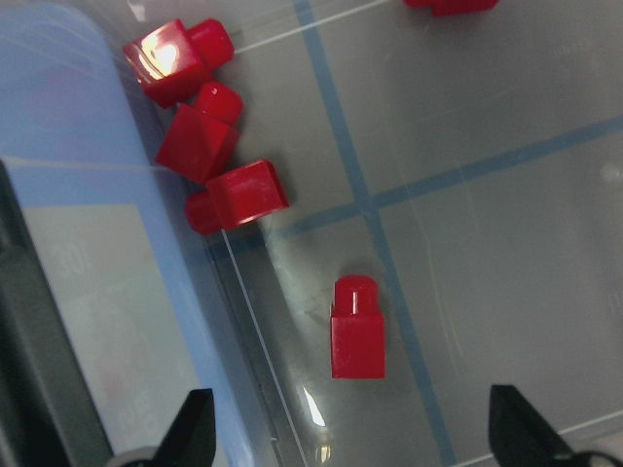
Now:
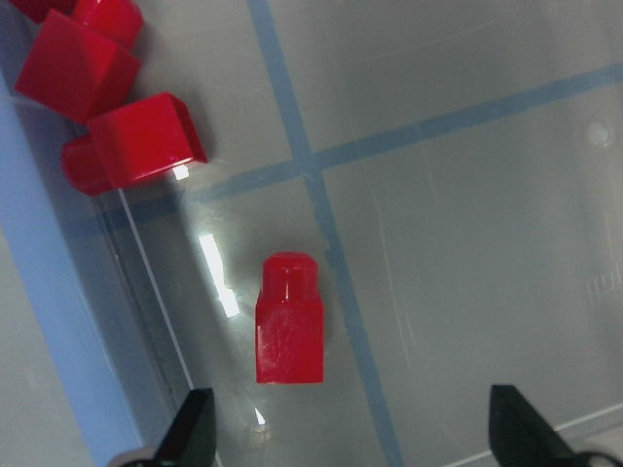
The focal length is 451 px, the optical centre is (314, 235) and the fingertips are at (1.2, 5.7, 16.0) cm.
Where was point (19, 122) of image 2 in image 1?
[156, 183]
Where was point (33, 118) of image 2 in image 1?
[162, 179]
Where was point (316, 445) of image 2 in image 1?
[380, 434]
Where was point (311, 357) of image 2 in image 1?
[374, 358]
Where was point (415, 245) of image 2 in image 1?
[457, 268]
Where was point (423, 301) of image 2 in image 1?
[466, 314]
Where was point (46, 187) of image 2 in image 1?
[174, 230]
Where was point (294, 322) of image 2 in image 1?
[360, 331]
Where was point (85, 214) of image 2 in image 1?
[197, 247]
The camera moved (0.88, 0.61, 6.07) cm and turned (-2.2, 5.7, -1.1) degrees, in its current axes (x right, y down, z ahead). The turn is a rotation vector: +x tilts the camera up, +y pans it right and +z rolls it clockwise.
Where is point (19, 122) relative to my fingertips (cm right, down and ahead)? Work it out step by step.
Match in image 1: (156, 183)
Lens distortion: small
Corrected for the turn = (156, 183) rotated by (2.2, -5.7, 1.1) degrees = (104, 159)
Disparity in x = 104 − 19 = 85 px
Pixels from centre = 104 − 314 = -210 px
Depth = (focal length × move right − pixels from centre × move ahead) ÷ disparity = (451 × 0.88 − (-210) × 6.07) ÷ 85 = (396.88 − (-1274.7)) ÷ 85 = 1671.58 ÷ 85 = 19.7 cm
Right of the camera = (x − centre x) × depth ÷ focal length = (19 − 314) × 19.7 ÷ 451 = -12.9 cm
Down from the camera = (y − centre y) × depth ÷ focal length = (122 − 235) × 19.7 ÷ 451 = -4.9 cm
Offset = (right, down, depth) − fingertips = (-12.9, -4.9, 19.7) − (1.2, 5.7, 16.0) = (-14.1, -10.6, 3.7) cm
Would closing now pinch that exact spot? no
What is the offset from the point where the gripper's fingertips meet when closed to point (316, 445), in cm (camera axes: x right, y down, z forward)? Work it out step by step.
Match in image 1: (380, 434)
Lens distortion: small
Corrected for the turn = (380, 434) rotated by (2.2, -5.7, 1.1) degrees = (330, 413)
Disparity in y = 413 − 445 = -32 px
Pixels from centre = 413 − 235 = 178 px
Depth = (focal length × move down − pixels from centre × move ahead) ÷ disparity = (451 × 0.61 − 178 × 6.07) ÷ (-32) = (275.11 − 1080.46) ÷ (-32) = -805.35 ÷ (-32) = 25.2 cm
Right of the camera = (x − centre x) × depth ÷ focal length = (316 − 314) × 25.2 ÷ 451 = 0.1 cm
Down from the camera = (y − centre y) × depth ÷ focal length = (445 − 235) × 25.2 ÷ 451 = 11.7 cm
Offset = (right, down, depth) − fingertips = (0.1, 11.7, 25.2) − (1.2, 5.7, 16.0) = (-1.1, 6.0, 9.2) cm
Would closing now pinch that exact spot? no
